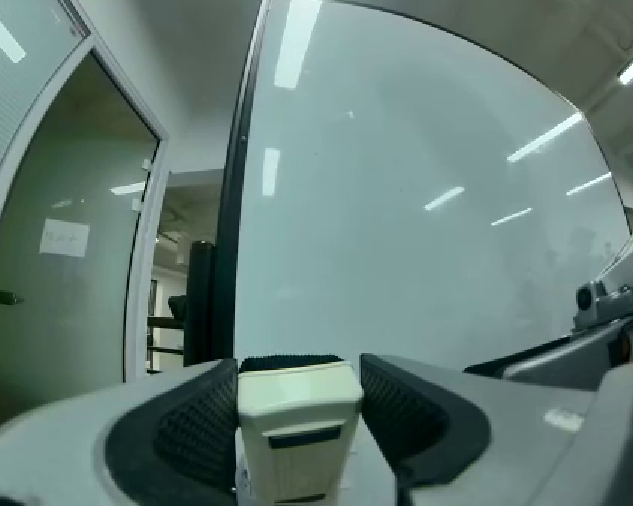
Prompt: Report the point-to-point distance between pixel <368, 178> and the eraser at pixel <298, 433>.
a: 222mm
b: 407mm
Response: a: 222mm

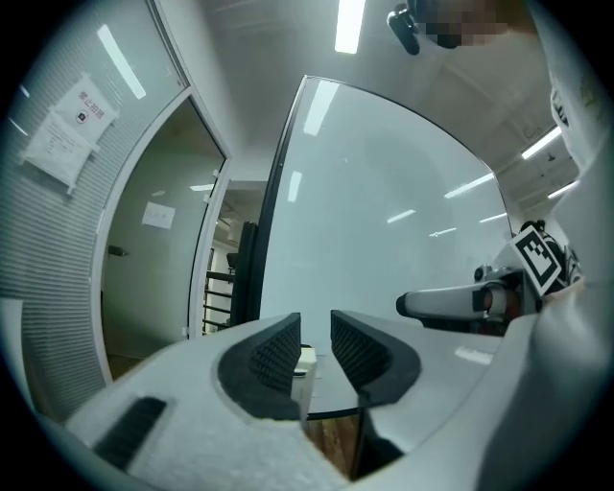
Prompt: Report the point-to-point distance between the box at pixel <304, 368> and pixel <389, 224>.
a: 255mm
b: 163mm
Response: a: 255mm

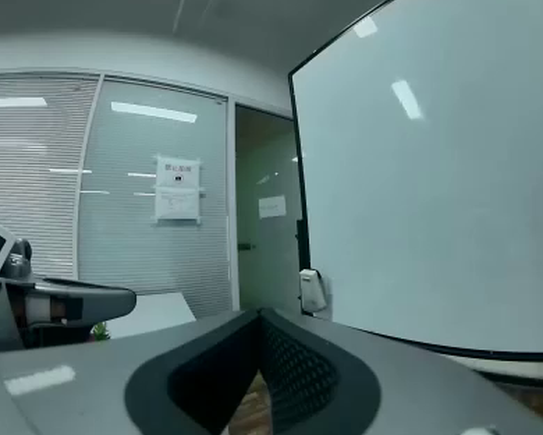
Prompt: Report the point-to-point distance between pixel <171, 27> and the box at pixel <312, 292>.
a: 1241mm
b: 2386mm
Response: b: 2386mm

